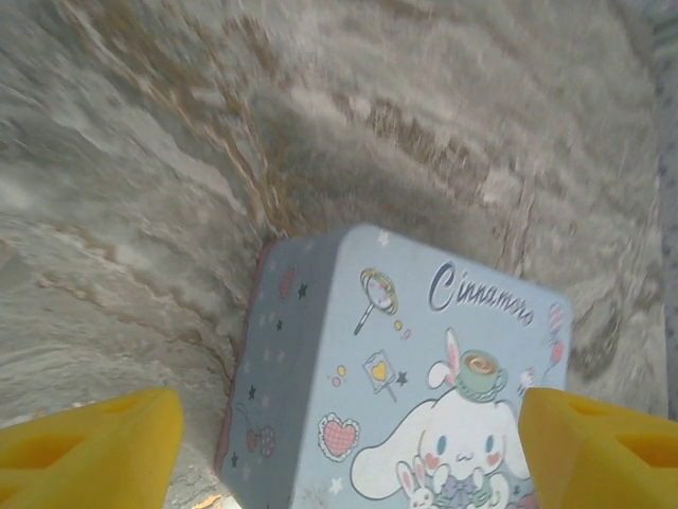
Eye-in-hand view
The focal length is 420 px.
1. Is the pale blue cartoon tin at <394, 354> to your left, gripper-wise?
no
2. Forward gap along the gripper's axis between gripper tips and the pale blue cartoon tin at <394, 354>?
63 millimetres
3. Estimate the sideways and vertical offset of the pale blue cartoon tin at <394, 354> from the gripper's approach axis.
right by 18 millimetres, then down by 35 millimetres
